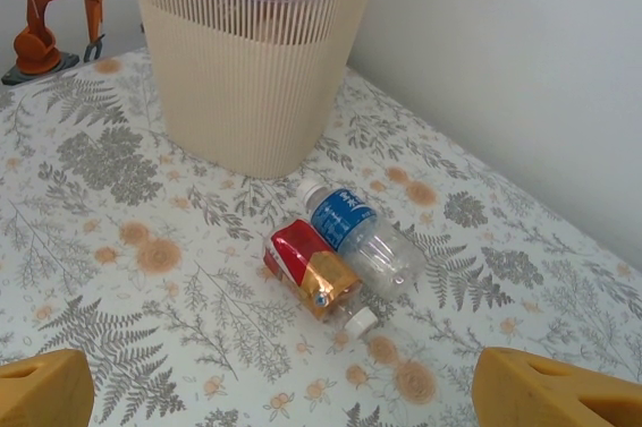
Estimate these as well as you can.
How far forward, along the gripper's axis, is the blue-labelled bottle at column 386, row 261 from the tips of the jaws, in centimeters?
32 centimeters.
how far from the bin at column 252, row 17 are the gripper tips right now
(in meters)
Roughly 0.37 meters.
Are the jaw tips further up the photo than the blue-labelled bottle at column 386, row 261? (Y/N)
N.
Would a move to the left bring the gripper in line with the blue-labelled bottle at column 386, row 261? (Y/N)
N
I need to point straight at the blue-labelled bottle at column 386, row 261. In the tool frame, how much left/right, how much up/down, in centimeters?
11 centimeters right and 18 centimeters down.
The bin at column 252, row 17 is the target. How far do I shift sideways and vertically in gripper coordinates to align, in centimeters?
3 centimeters left and 5 centimeters up.
